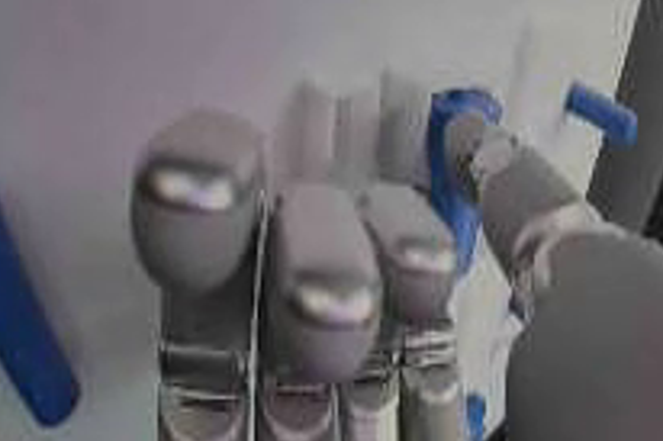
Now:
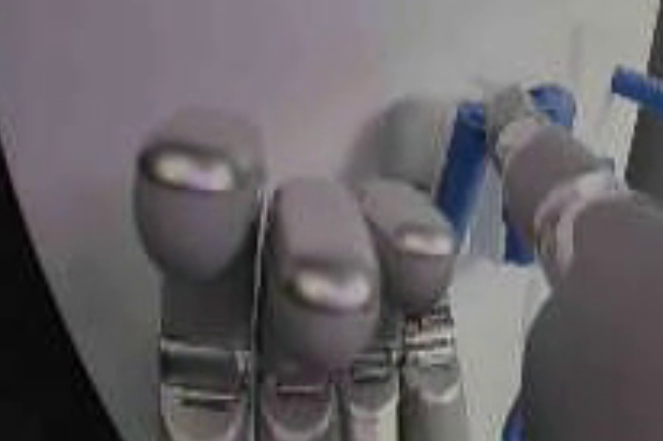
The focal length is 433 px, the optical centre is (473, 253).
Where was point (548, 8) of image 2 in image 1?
[493, 5]
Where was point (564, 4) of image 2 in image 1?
[514, 5]
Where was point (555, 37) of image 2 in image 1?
[500, 38]
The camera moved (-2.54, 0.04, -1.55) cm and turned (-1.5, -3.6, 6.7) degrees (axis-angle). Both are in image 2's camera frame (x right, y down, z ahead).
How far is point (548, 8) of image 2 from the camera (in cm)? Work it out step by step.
Match in image 1: (493, 5)
Lens distortion: too large to triangulate
Estimated depth: about 18.5 cm
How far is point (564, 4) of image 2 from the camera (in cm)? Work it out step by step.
Match in image 1: (514, 5)
Lens distortion: too large to triangulate
Estimated depth: about 19.6 cm
